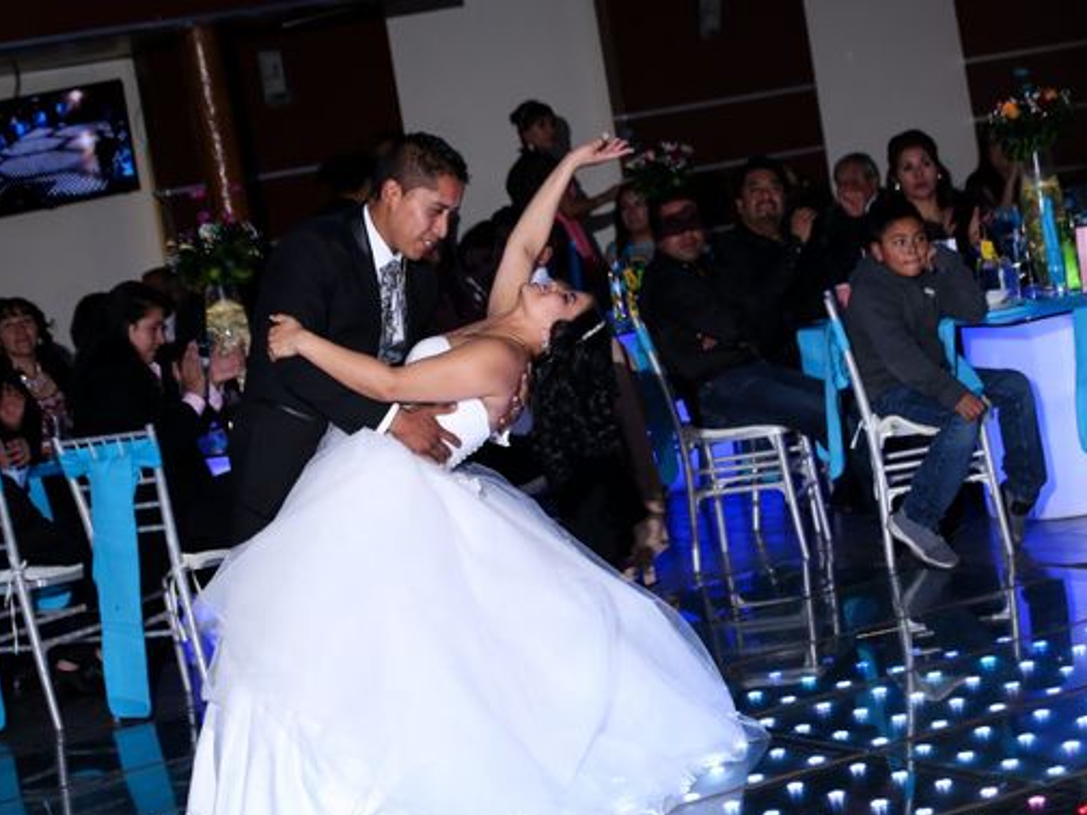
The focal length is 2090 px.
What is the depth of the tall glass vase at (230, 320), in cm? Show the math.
Endpoints: (224, 287), (224, 353)
True size ≈ 23.7 cm
Apparent size = 353 − 287 = 66 px
Distance = focal length × true size / apparent size = 2090 × 23.7 / 66 = 750.5 cm
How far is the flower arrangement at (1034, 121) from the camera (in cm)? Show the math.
Endpoints: (999, 142), (1066, 92)
True size ≈ 29.7 cm
Apparent size = √((1066 − 999)² + (142 − 92)²) = 84 px
Distance = focal length × true size / apparent size = 2090 × 29.7 / 84 = 739.0 cm
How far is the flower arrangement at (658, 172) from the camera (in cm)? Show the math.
Endpoints: (623, 168), (692, 168)
True size ≈ 31.6 cm
Apparent size = 692 − 623 = 69 px
Distance = focal length × true size / apparent size = 2090 × 31.6 / 69 = 957.2 cm
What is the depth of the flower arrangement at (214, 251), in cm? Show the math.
Endpoints: (174, 255), (266, 255)
True size ≈ 34.0 cm
Apparent size = 266 − 174 = 92 px
Distance = focal length × true size / apparent size = 2090 × 34.0 / 92 = 772.4 cm
